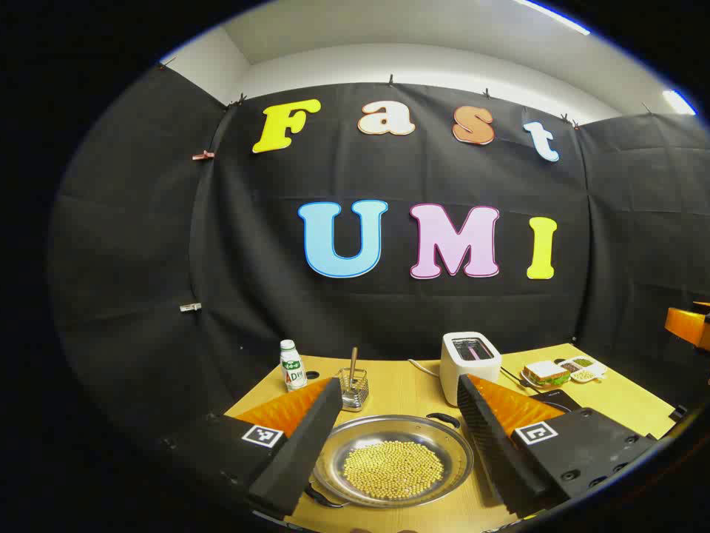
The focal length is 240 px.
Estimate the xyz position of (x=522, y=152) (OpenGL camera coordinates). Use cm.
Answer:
(73.9, 61.6, -77.0)

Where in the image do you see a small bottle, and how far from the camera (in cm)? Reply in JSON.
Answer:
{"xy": [290, 365], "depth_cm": 55.5}

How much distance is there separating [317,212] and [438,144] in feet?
1.962

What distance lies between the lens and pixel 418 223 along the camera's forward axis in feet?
2.808

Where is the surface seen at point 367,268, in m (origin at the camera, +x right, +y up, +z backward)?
(0.047, -0.008, -0.871)

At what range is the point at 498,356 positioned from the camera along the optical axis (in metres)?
0.442

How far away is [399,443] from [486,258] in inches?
30.55

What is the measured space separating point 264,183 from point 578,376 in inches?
54.97

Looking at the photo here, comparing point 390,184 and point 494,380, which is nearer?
point 494,380

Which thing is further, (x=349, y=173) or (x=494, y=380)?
(x=349, y=173)

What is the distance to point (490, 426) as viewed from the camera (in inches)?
2.51

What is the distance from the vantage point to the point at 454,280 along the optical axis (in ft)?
2.744

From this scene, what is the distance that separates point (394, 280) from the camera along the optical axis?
87.5cm

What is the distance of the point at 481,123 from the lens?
2.576 feet

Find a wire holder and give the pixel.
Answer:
(353, 389)

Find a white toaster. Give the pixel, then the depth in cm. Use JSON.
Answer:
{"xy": [469, 357], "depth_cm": 48.3}

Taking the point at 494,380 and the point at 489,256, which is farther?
the point at 489,256

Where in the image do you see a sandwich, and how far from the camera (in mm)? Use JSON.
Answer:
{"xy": [546, 373], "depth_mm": 422}

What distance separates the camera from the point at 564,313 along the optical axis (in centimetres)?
73.6

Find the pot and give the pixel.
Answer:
(392, 461)

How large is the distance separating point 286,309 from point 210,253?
464 mm

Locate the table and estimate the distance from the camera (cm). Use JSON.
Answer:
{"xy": [404, 391], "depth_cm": 58.1}

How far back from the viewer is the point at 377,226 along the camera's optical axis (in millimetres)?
872
